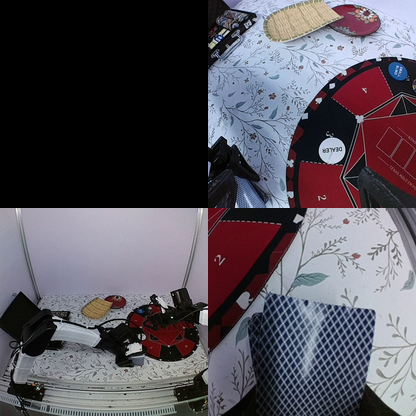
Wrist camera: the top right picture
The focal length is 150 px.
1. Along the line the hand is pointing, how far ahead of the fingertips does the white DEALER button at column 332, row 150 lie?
Approximately 12.3 cm.
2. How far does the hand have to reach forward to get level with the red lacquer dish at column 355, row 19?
The red lacquer dish at column 355, row 19: 35.7 cm.
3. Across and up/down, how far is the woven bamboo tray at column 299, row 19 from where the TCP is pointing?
The offset is 1.2 cm right and 14.5 cm up.
